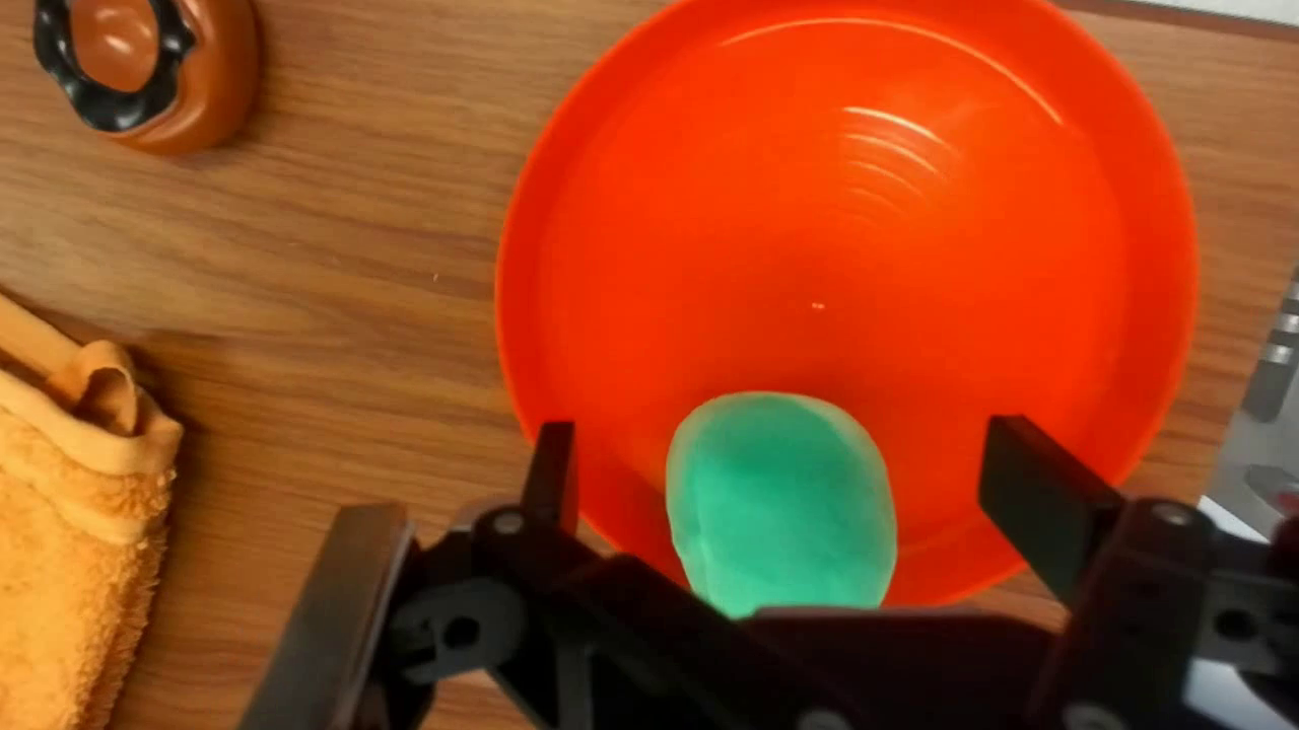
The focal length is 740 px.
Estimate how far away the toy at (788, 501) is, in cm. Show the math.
Real size ≈ 5.7 cm
Edges: (667, 510), (889, 494)
Size in the image = √((889 − 667)² + (510 − 494)²) = 223 px
Distance = focal length × real size / size in the image = 740 × 5.7 / 223 = 18.9 cm
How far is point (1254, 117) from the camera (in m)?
0.200
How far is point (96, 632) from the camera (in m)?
0.251
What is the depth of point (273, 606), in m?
0.271
